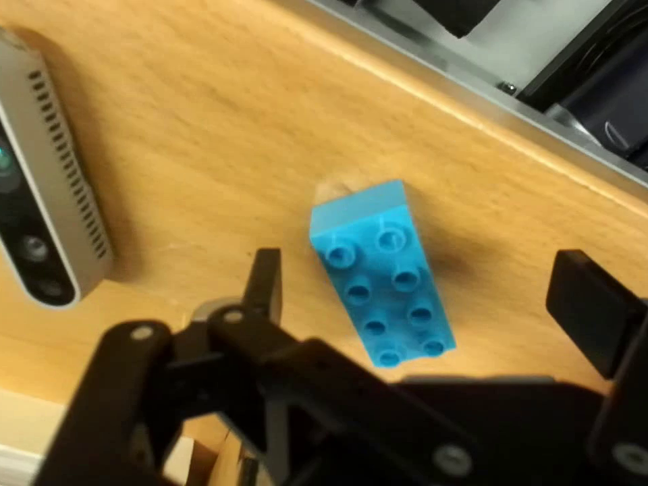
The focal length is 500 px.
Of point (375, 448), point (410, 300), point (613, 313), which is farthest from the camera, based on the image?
point (410, 300)

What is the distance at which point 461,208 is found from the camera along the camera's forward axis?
0.567ft

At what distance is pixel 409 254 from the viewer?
16.3 cm

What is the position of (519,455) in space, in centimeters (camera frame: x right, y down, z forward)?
(3.1, 3.3, 7.7)

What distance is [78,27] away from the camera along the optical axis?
13.9 centimetres

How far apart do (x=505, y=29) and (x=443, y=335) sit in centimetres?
18.9

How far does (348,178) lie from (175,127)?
0.190 feet

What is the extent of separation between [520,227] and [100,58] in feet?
0.480

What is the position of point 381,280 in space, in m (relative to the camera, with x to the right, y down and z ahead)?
(0.020, 0.013, 0.170)

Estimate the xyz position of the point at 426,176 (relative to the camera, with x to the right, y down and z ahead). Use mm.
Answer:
(34, -22, 165)

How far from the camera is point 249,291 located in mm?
129

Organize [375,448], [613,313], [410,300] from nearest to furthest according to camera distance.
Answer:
[375,448]
[613,313]
[410,300]

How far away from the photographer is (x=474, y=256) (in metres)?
0.186

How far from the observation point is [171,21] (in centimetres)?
13.8

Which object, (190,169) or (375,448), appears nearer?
(375,448)

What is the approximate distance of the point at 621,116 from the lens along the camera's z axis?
0.262 metres

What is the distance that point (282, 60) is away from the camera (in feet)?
0.469

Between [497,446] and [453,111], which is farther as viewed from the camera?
[453,111]

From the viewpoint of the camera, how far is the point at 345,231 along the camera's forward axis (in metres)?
0.158

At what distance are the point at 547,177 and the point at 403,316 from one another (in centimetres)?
6.8

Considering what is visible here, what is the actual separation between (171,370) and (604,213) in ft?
0.488
